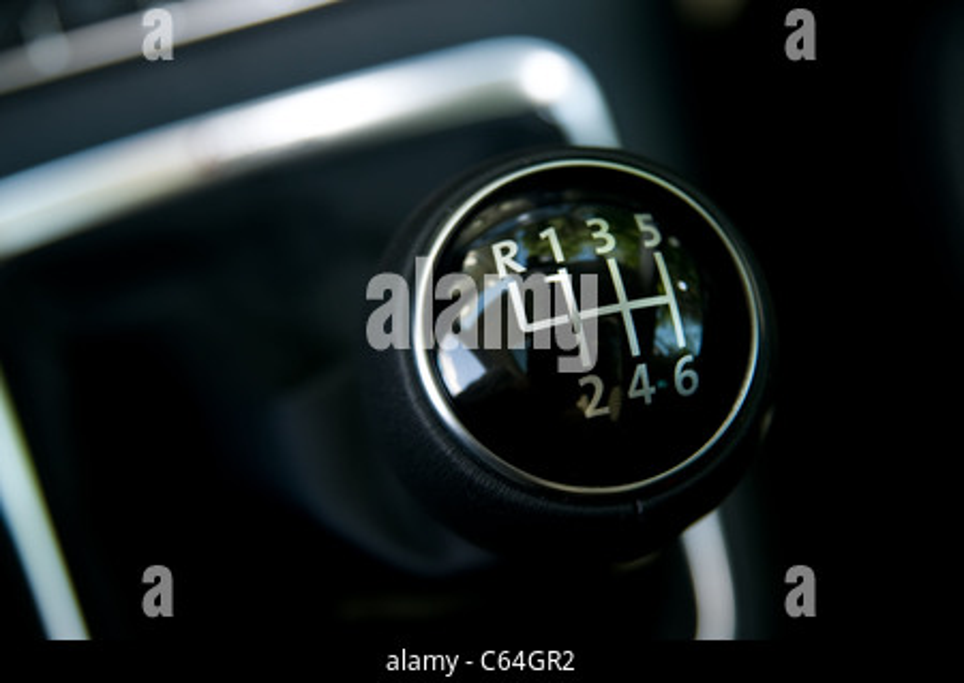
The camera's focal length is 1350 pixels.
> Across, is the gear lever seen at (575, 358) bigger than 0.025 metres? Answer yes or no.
yes
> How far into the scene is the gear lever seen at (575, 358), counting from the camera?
0.162 metres
